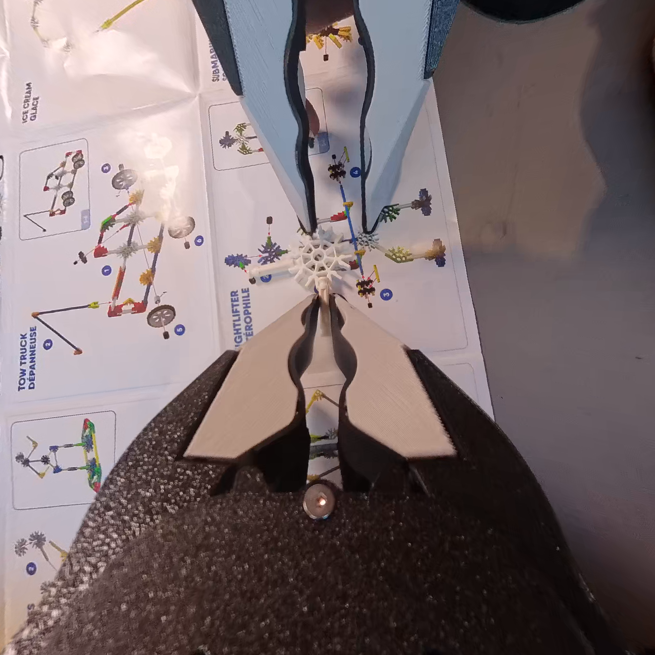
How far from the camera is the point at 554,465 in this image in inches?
5.42

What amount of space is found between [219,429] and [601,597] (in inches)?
7.71

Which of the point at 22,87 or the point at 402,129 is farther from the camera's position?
the point at 22,87

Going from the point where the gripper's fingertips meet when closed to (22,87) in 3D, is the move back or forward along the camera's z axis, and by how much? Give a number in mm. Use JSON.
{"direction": "forward", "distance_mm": 45}

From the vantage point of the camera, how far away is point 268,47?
101 millimetres

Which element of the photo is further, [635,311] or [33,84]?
[33,84]

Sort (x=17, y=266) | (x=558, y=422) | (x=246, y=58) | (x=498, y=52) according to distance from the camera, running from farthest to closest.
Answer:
(x=17, y=266) > (x=498, y=52) > (x=558, y=422) > (x=246, y=58)

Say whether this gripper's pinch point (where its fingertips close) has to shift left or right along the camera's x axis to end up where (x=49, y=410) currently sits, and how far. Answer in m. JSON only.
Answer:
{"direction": "left", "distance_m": 0.172}

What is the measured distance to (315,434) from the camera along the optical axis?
0.15 meters

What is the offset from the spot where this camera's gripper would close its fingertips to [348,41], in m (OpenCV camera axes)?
(0.014, -0.167, 0.022)

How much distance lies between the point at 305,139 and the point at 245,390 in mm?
114

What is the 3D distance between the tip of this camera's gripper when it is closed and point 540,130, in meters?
0.15

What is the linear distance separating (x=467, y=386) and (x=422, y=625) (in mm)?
124

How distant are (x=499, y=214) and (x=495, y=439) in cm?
13.7

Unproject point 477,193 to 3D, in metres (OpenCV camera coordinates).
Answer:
(0.085, -0.076, 0.156)

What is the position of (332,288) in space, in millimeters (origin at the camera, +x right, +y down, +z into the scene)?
(3, -23, 159)

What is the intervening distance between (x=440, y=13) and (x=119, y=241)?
199 mm

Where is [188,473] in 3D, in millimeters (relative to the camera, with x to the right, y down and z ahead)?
(-30, 32, 60)

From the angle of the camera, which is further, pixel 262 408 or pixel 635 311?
pixel 635 311

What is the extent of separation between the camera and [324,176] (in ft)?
0.55

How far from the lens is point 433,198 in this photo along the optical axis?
159 mm

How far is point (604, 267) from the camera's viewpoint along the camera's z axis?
0.14m

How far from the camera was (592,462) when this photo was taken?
0.446 ft

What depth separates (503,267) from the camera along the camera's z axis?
151mm

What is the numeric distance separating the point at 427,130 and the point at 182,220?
16.0cm

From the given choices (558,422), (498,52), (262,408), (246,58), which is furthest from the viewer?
(498,52)

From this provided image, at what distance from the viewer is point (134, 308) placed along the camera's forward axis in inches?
6.78
